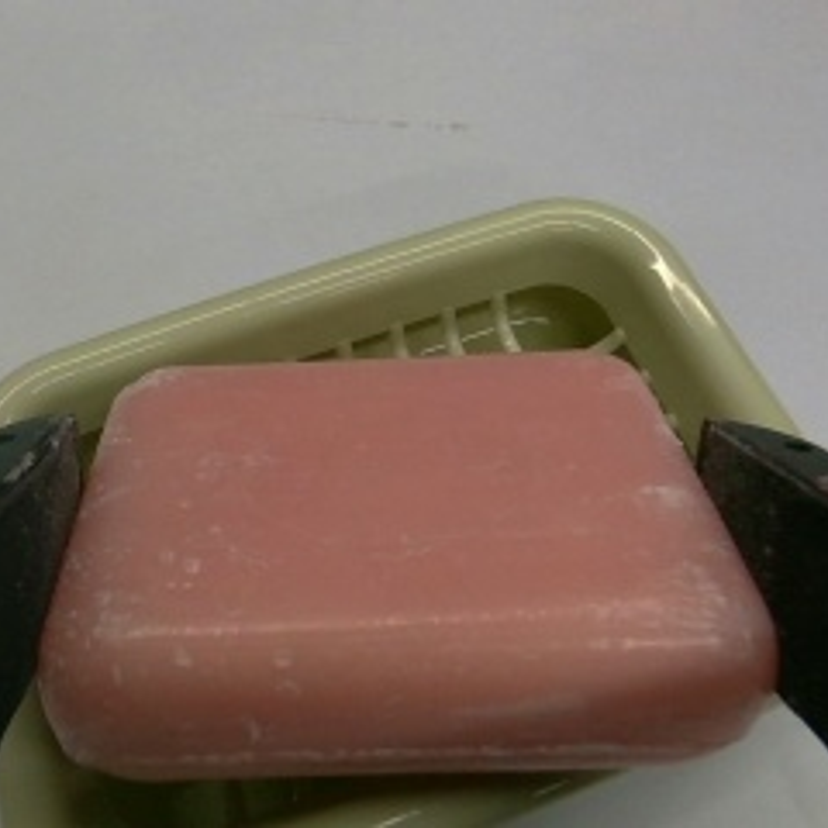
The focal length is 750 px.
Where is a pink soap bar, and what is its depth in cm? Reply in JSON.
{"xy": [405, 577], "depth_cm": 7.3}
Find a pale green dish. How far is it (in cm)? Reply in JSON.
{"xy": [546, 277], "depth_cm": 13.2}
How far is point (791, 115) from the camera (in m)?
0.176
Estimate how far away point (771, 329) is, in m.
0.152
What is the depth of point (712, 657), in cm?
6.9
